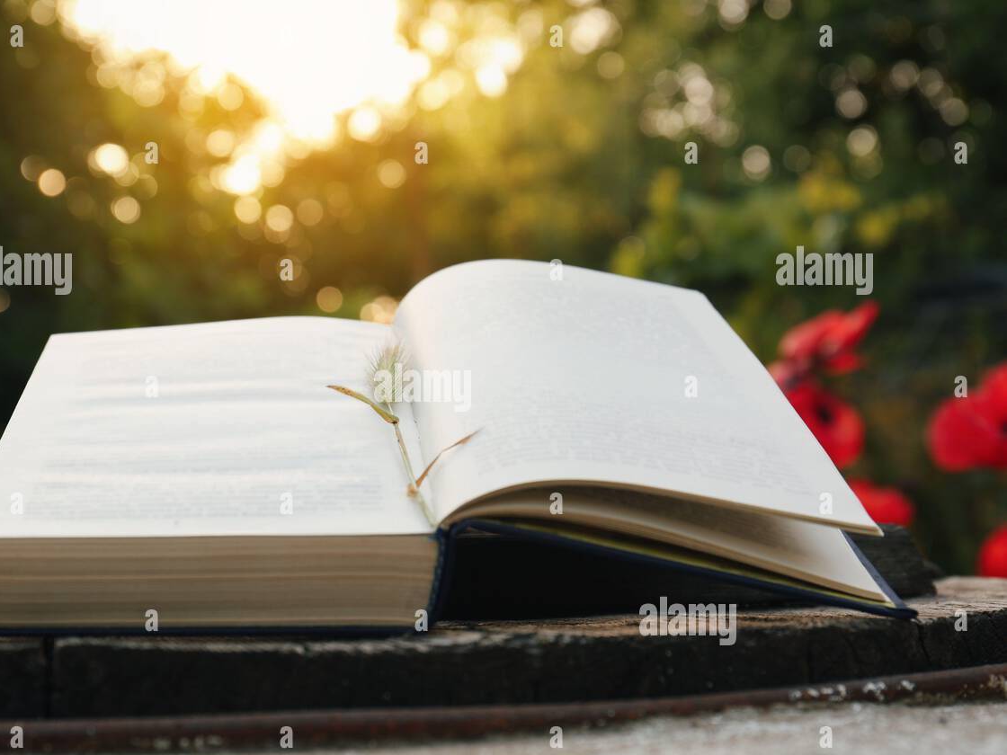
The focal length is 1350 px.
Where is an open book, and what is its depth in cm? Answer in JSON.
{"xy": [330, 478], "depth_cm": 38.7}
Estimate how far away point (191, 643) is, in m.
0.371
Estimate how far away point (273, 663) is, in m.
0.367
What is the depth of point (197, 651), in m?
0.365
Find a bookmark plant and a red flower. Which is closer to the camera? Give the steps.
Bookmark plant: at (387, 413), depth ≈ 41.9 cm
Red flower: at (828, 339), depth ≈ 66.8 cm
Comparison: 41.9 < 66.8
Answer: bookmark plant
